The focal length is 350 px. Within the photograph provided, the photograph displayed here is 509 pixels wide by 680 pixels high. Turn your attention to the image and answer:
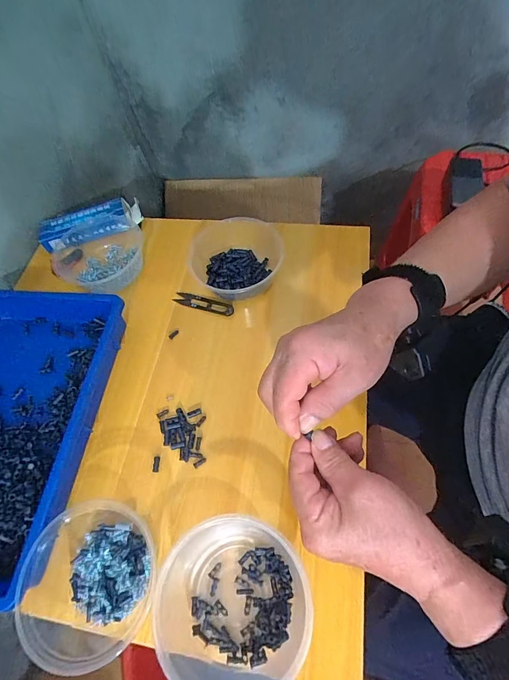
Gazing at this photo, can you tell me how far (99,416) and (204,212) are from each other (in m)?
0.766

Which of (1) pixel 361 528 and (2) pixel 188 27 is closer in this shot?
(1) pixel 361 528

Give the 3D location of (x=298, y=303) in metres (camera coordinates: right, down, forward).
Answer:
(0.066, -0.056, 0.537)

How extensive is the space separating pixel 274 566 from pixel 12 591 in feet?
0.848

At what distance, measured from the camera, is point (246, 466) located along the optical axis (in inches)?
16.89

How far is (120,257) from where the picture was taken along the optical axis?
1.959 ft

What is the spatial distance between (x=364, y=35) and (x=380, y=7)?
1.63 inches

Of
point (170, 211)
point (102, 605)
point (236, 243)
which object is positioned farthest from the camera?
point (170, 211)

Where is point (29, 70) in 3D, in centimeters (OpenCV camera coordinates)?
(-40.3, -48.3, 63.3)

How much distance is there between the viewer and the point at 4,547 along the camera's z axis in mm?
390

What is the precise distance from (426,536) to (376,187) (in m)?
0.948

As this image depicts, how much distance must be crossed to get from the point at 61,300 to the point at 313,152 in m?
0.717

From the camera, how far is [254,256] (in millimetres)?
578

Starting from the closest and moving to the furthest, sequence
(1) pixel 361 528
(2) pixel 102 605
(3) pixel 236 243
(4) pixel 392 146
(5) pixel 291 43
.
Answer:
(1) pixel 361 528, (2) pixel 102 605, (3) pixel 236 243, (5) pixel 291 43, (4) pixel 392 146

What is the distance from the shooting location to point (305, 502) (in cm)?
25.0

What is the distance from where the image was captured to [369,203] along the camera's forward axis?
1015 millimetres

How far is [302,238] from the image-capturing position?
591 millimetres

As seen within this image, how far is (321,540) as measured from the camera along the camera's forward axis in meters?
0.237

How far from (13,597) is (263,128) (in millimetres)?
954

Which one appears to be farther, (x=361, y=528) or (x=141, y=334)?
(x=141, y=334)

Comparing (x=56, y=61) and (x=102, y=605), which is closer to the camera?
(x=102, y=605)

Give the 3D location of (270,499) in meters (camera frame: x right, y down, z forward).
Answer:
(0.019, 0.185, 0.412)

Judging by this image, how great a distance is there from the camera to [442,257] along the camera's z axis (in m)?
0.329
